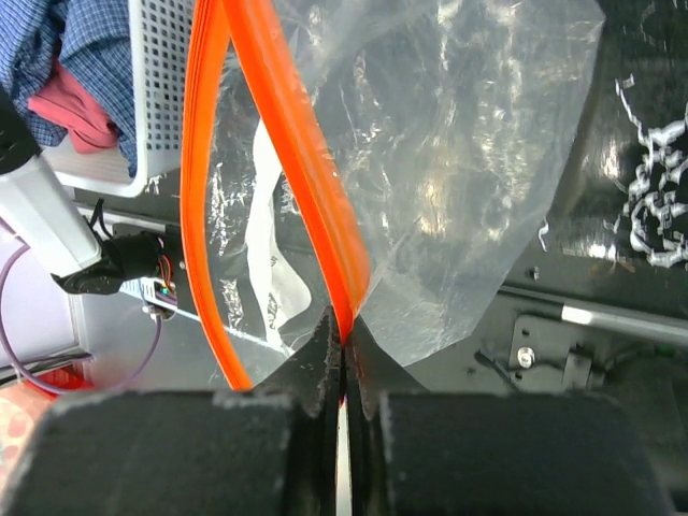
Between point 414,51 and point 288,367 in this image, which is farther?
point 414,51

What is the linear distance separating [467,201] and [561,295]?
0.108 meters

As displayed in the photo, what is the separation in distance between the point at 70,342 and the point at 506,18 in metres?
0.919

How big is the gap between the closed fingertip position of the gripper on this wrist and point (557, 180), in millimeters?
246

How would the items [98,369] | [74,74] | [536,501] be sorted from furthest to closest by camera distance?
[98,369] > [74,74] > [536,501]

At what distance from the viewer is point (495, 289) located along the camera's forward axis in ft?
1.186

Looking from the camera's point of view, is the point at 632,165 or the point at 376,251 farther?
the point at 376,251

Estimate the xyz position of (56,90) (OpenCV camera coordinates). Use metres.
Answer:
(-0.361, -0.212, 0.514)

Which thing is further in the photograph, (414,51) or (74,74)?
(74,74)

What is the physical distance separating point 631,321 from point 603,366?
0.126 ft

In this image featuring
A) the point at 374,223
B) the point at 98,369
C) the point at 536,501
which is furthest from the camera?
the point at 98,369

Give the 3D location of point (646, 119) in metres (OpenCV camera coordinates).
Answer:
(0.201, -0.096, 0.280)

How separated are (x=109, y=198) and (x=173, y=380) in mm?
310

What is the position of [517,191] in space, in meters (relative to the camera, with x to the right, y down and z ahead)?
(0.135, -0.056, 0.334)

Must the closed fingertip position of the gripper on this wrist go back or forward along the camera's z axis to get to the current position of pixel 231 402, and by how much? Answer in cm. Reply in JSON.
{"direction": "back", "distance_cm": 11.6}

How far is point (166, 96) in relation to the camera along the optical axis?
0.448 meters

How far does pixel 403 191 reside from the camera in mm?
387

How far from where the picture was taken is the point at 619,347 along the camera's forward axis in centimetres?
30.6

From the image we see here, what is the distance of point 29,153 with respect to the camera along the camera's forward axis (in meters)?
0.309

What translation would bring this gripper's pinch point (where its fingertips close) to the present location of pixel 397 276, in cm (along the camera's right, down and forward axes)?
(4.9, -0.6, 25.5)

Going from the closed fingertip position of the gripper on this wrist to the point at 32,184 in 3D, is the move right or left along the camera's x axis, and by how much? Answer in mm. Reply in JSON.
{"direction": "left", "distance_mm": 264}

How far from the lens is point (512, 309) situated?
1.162 ft

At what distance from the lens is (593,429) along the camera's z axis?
0.103 ft

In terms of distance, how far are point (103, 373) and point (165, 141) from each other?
56.4 cm

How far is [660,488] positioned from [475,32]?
36.5 cm

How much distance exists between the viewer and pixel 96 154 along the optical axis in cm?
59.5

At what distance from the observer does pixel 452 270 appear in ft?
1.236
